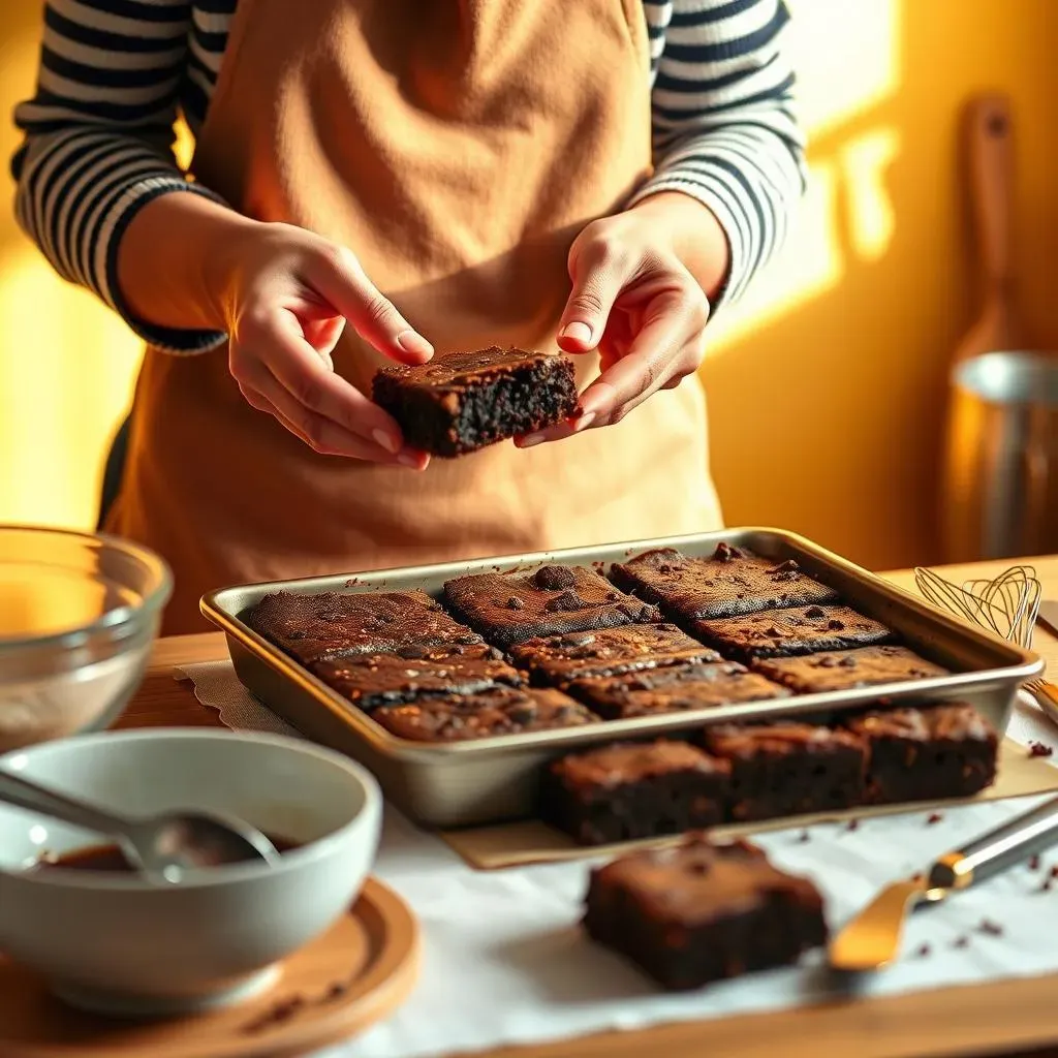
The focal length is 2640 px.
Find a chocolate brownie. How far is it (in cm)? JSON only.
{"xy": [703, 912], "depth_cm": 82.6}
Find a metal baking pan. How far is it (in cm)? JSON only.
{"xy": [519, 757], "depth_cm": 94.0}
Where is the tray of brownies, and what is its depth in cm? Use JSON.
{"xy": [633, 681], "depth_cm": 100.9}
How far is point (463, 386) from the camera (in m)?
1.11
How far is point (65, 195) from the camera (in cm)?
127.7
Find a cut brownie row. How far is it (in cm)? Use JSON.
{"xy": [768, 774], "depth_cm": 94.4}
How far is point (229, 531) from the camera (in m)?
1.28
